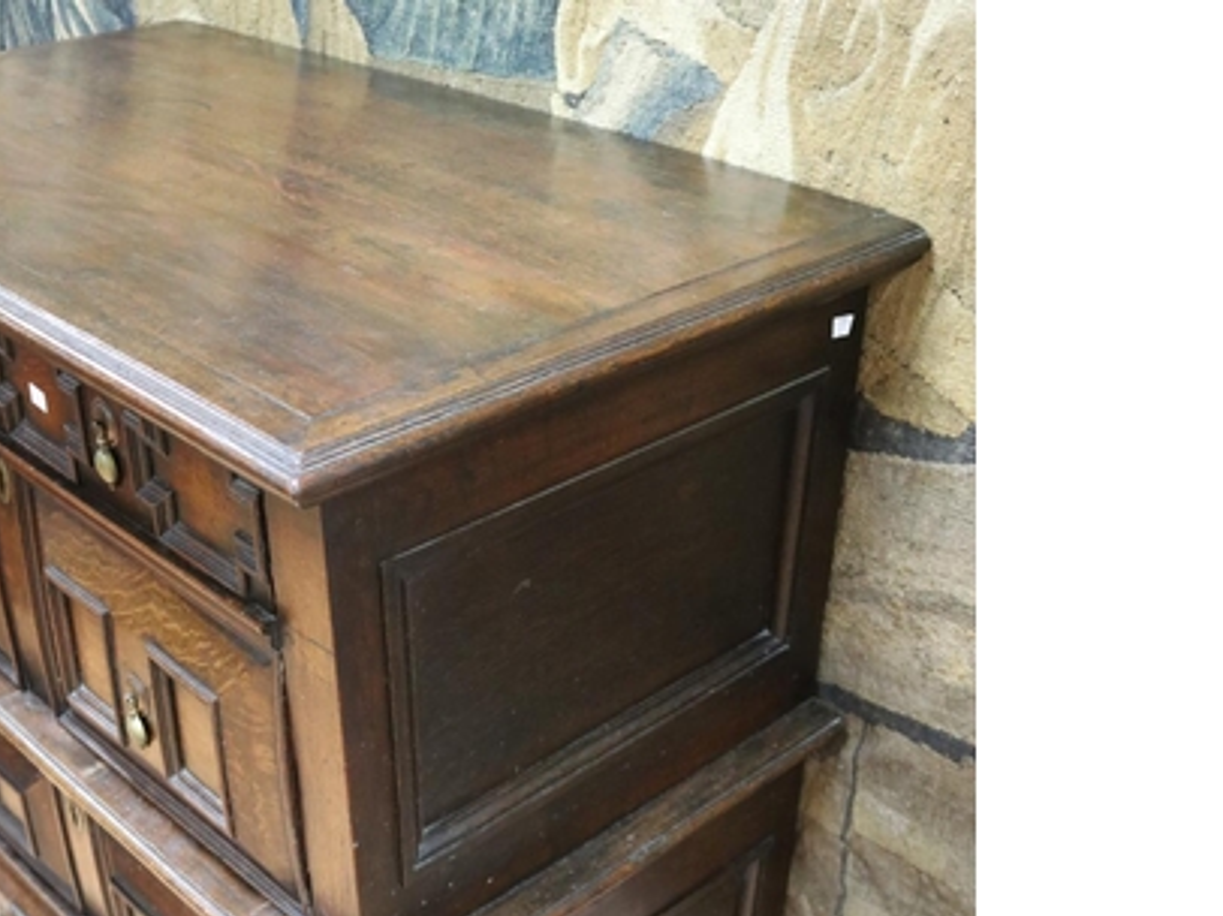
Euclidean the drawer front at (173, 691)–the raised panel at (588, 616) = 0.3 meters
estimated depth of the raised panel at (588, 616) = 1.7 meters
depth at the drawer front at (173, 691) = 1.7 meters
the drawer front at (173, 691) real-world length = 0.4 meters
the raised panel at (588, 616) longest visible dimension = 0.4 meters
